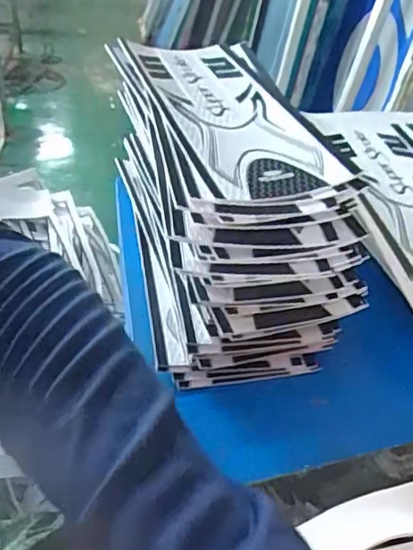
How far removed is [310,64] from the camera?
6.842 feet

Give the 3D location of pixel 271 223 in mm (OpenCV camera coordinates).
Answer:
(37, -29, 326)

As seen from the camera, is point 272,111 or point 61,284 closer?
point 61,284

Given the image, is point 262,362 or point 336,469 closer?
point 336,469

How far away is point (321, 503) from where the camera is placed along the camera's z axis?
275 mm

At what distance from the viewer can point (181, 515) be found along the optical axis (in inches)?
7.64

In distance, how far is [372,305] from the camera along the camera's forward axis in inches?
14.46

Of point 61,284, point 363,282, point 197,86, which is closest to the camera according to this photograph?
point 61,284

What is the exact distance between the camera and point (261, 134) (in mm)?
395

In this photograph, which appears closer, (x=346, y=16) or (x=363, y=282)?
(x=363, y=282)

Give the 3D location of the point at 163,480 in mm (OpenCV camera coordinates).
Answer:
(-15, 73, 205)

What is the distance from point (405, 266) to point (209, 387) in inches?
6.20

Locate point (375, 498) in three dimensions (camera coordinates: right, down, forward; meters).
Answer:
(0.082, 0.108, 0.275)

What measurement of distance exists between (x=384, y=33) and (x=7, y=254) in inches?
65.70

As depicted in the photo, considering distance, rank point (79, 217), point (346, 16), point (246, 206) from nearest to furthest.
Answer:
point (246, 206), point (79, 217), point (346, 16)

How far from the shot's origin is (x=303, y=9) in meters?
2.159

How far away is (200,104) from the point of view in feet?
1.434

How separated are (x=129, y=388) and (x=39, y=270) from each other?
87 millimetres

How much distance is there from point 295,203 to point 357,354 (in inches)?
4.44

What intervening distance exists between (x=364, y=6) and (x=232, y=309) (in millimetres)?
1860

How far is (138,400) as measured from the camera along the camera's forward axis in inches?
9.30

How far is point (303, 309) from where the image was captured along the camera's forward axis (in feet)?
1.175

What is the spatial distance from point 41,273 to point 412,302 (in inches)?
9.12
